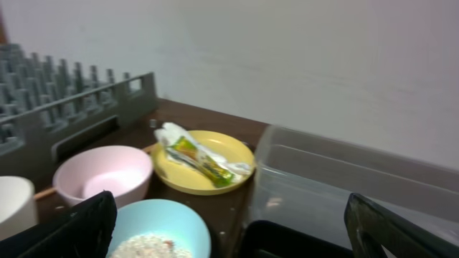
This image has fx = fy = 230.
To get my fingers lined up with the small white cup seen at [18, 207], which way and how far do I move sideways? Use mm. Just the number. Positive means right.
-196

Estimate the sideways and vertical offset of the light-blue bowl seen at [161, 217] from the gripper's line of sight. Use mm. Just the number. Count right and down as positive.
[-80, +143]

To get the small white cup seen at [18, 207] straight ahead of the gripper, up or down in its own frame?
down

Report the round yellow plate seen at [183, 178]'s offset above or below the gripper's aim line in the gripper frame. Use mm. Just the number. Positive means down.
+167

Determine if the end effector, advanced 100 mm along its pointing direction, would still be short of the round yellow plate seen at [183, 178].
Yes

